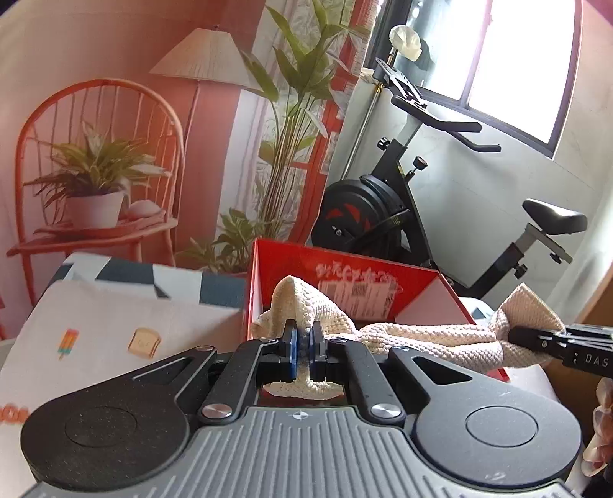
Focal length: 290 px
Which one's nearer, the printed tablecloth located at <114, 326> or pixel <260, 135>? Going with the printed tablecloth located at <114, 326>.
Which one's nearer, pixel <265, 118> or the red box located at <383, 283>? Going with the red box located at <383, 283>.
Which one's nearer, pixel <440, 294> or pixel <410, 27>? Going with pixel <440, 294>.
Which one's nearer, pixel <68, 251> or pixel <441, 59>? Going with pixel <68, 251>.
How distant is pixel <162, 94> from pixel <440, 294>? Approximately 0.666m.
